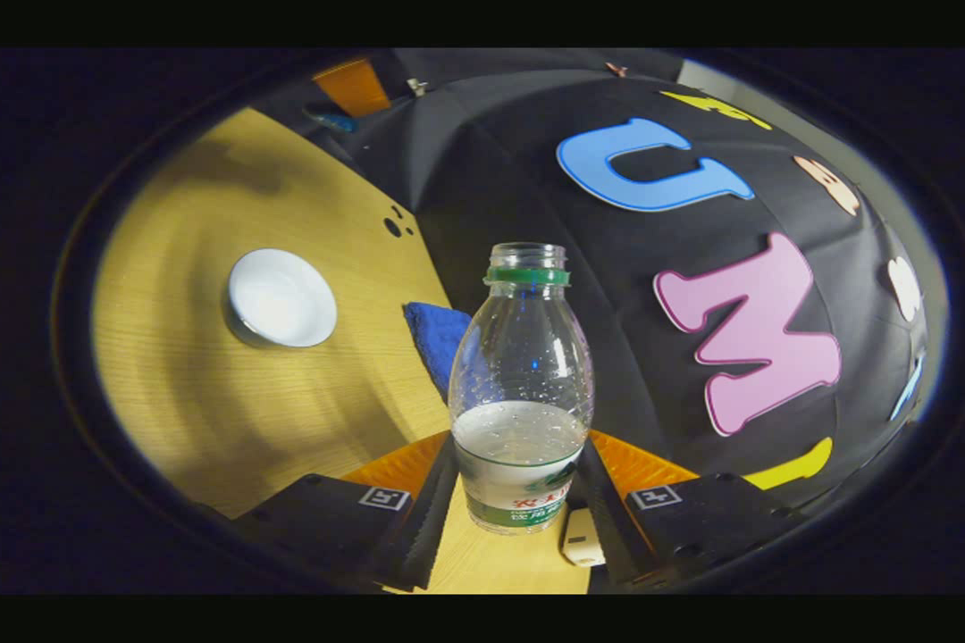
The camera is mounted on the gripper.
1. Camera-to-bottle range? In cm, please. No need to be exact.
Maybe 10 cm.
2. Does the bottle measure wider than 9.2 cm across?
No
